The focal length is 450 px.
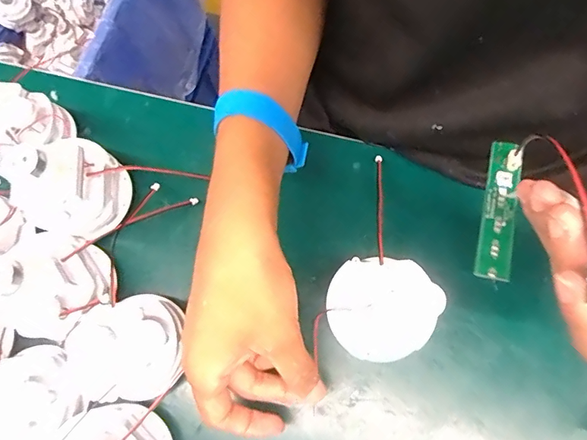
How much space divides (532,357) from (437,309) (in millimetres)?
102

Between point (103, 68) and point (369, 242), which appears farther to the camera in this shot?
point (103, 68)

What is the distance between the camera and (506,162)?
25.2 centimetres

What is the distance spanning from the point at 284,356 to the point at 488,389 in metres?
0.16

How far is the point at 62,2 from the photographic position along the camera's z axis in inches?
34.87

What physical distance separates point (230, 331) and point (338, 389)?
114mm

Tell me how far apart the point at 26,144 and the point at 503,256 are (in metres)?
0.33

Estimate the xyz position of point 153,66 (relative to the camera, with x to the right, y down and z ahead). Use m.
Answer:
(-0.227, -0.250, 0.752)

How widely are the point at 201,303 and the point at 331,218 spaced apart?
5.66 inches

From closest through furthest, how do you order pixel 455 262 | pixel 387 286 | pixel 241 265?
pixel 241 265 → pixel 387 286 → pixel 455 262

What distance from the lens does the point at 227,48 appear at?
0.984ft

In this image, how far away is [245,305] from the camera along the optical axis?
24.0 cm

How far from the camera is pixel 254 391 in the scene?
0.29m

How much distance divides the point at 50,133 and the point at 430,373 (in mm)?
331

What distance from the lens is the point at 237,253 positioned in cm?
23.8

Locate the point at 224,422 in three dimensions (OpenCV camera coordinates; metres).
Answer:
(-0.041, 0.121, 0.272)

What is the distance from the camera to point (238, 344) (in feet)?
0.81

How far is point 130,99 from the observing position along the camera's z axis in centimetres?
39.8

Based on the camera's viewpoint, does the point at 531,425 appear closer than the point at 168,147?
Yes

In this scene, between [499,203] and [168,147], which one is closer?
[499,203]

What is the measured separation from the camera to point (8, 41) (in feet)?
3.12

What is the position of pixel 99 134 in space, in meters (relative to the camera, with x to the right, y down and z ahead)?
(-0.162, -0.071, 0.391)

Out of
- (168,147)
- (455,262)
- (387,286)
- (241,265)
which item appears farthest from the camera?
(168,147)
